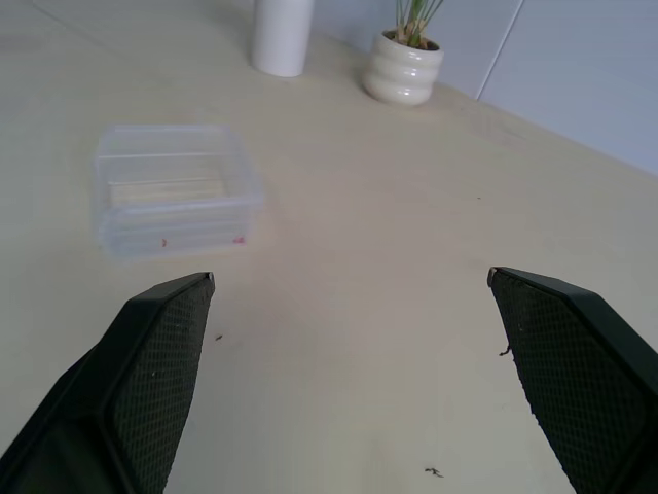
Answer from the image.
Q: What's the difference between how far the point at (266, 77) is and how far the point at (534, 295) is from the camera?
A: 19 inches, approximately.
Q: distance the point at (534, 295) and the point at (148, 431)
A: That's roughly 3 inches.
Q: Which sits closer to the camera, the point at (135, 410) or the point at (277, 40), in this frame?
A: The point at (135, 410) is nearer.
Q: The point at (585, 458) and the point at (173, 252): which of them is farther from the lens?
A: My answer is the point at (173, 252).
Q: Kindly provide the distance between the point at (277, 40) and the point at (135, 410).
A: Straight line: 23 inches.
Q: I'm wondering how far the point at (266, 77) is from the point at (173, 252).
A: It comes to 15 inches.
